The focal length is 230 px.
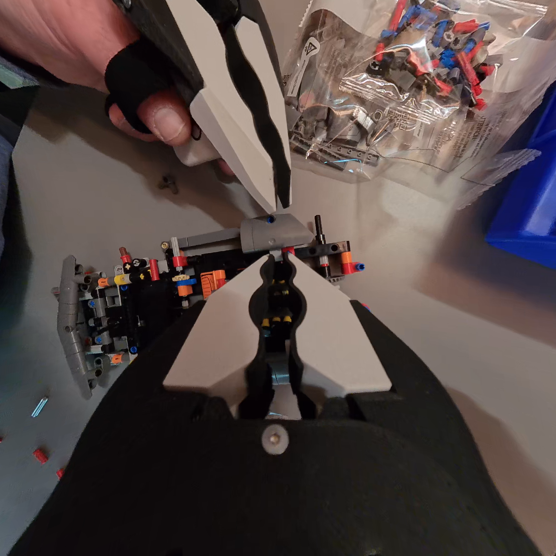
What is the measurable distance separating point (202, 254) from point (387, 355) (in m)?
0.153

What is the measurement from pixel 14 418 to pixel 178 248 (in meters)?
0.258

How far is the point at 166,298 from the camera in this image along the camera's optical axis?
0.576 feet

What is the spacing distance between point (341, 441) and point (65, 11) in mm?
200

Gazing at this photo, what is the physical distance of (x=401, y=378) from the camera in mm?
66

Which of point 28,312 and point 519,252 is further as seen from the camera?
point 28,312

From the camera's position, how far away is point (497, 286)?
18.1cm

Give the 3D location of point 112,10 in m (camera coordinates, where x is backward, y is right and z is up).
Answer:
(-0.105, -0.075, 0.120)

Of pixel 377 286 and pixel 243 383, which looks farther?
pixel 377 286

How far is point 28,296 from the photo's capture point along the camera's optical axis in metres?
0.227

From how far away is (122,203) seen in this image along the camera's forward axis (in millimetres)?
211

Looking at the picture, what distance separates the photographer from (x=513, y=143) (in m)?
0.174

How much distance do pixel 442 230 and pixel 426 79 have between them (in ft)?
0.350

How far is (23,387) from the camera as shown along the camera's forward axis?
0.234m

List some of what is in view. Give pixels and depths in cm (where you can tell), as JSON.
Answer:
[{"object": "grey panel", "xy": [275, 233], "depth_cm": 14.7}, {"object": "model", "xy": [120, 301]}]

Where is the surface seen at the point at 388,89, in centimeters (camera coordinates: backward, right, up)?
(-16.7, 7.9, 13.5)

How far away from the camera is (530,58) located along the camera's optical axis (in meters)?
0.164

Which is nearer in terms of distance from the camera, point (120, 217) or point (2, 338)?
point (120, 217)
